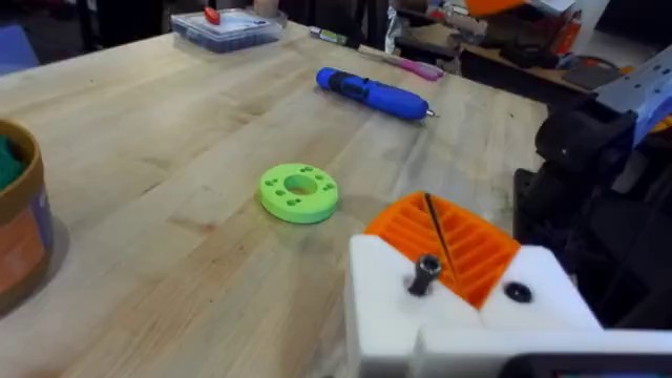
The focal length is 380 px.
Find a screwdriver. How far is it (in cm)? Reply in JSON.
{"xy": [374, 91], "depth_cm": 64.6}
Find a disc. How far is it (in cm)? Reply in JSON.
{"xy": [297, 193], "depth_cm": 43.6}
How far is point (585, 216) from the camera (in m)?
0.440
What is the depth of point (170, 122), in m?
0.507
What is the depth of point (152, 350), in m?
0.270
